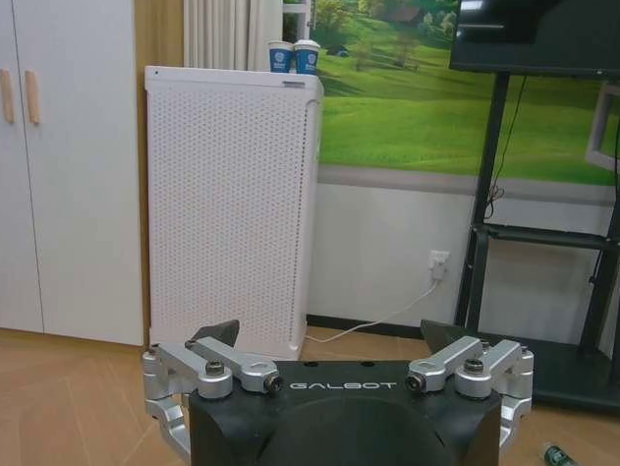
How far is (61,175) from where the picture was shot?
51.96 inches

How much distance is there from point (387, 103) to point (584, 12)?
2.263 feet

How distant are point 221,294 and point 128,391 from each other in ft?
1.448

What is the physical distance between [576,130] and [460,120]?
455 millimetres

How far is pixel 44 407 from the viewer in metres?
1.183

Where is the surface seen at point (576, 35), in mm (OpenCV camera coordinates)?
(867, -642, 1258)

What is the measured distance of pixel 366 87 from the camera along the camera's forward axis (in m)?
1.608

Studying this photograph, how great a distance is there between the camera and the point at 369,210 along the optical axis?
1.715 m

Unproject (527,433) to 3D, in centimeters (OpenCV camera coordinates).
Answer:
(69.7, 64.2, 122.1)

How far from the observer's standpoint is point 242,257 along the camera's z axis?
1.318 m

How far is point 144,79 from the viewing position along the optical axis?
48.64 inches

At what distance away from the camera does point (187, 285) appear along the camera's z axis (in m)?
1.366

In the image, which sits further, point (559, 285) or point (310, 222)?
point (559, 285)

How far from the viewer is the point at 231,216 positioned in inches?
50.87

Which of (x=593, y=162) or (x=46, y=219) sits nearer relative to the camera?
(x=46, y=219)

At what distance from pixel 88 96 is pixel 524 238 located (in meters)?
1.560

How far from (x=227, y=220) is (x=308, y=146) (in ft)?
1.185

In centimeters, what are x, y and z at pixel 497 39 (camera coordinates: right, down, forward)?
(62.9, -64.7, 129.5)

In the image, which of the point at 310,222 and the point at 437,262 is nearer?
the point at 310,222

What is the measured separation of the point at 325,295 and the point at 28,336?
1.249 metres

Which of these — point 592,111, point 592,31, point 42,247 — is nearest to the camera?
point 592,31

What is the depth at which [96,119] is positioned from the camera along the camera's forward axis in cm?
126.4

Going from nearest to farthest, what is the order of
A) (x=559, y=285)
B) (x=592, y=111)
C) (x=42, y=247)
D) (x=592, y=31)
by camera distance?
(x=592, y=31) → (x=42, y=247) → (x=592, y=111) → (x=559, y=285)
